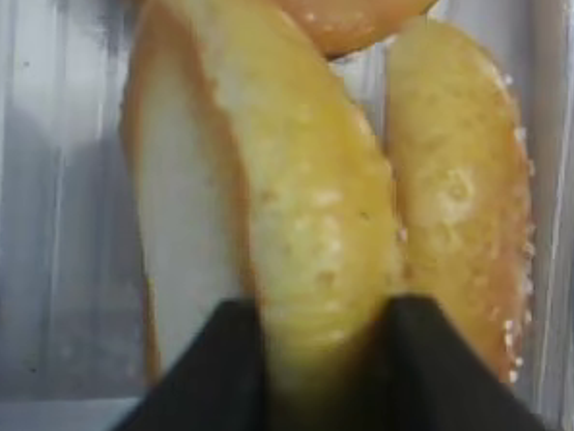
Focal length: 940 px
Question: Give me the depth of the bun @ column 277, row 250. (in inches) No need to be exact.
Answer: about 4 in

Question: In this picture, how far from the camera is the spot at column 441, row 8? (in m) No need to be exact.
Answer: about 0.23 m

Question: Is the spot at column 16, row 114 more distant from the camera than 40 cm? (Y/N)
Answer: N

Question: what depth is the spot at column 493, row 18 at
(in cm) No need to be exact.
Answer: about 23 cm

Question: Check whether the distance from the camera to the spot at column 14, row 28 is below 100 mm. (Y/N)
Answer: N

